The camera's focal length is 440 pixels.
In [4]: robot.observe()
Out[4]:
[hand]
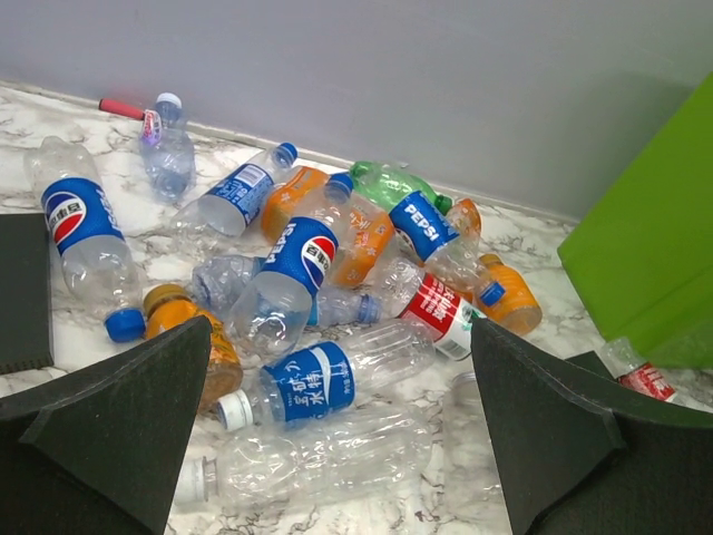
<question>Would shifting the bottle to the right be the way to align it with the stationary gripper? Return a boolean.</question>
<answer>true</answer>
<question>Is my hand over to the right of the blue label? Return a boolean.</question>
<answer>true</answer>
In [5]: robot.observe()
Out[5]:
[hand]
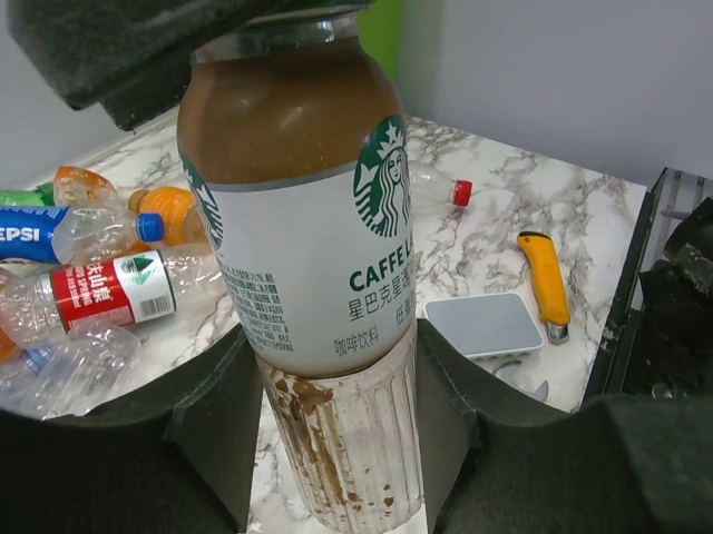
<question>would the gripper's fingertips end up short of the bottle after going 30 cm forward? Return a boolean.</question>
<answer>false</answer>
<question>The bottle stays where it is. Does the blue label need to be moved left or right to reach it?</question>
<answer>right</answer>
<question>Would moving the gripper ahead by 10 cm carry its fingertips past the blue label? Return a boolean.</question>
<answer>false</answer>
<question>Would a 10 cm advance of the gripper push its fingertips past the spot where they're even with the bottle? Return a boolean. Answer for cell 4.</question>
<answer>false</answer>
